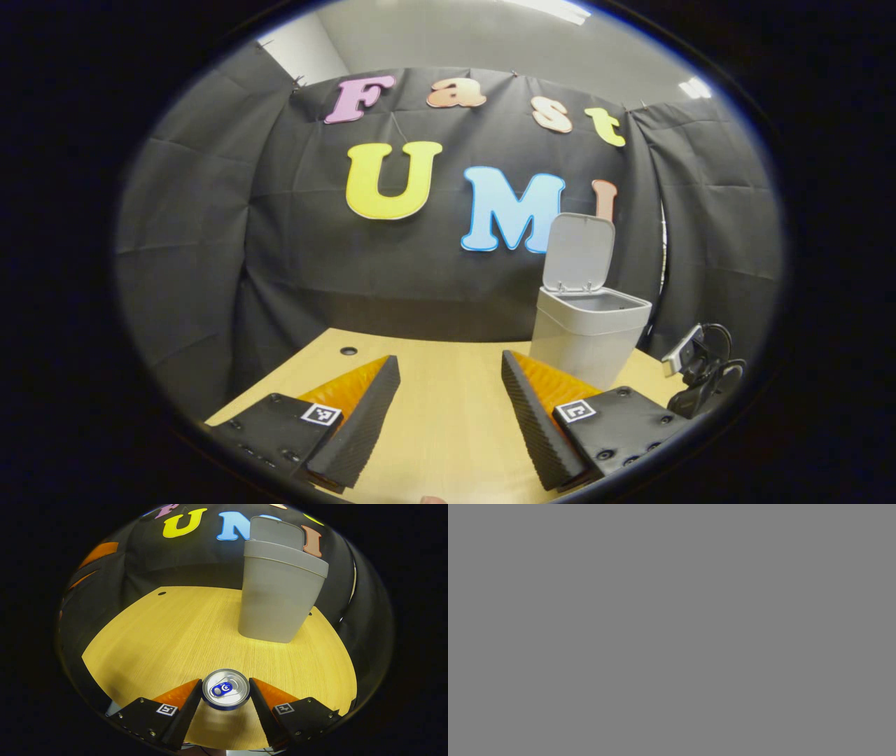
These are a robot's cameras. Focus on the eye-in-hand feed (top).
Q: Point (461, 119) and the bin located at (588, 337): distance in metres?
A: 0.921m.
Q: Work out how far the bin located at (588, 337) is from the camera's viewpoint. (in metres)
A: 0.326m.
Q: How far off is point (348, 331) from point (372, 183) in metres?
A: 0.650m.
Q: What distance separates point (267, 183) from the camera in metres?
A: 0.721m.
Q: Point (427, 246) is how far from the camera in metres?
A: 0.757m.
Q: Looking at this photo, what's the depth of point (298, 353) in metres?
A: 0.536m.
